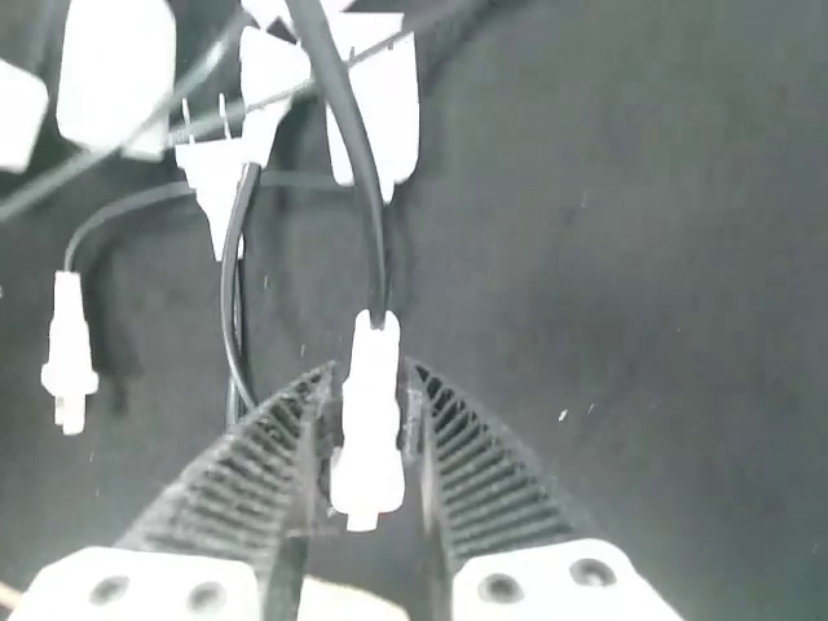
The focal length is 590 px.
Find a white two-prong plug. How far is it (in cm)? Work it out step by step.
Location: (366, 434)
Opposite edges: (342, 420), (400, 420)
Span in the image = 400 − 342 = 58 px
Actual span ≈ 1.2 cm
Distance from the camera = focal length × actual span ÷ span in the image = 590 × 1.2 ÷ 58 = 12.2 cm
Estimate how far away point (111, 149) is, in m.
0.194
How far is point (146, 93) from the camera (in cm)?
19.1
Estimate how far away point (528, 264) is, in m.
0.224
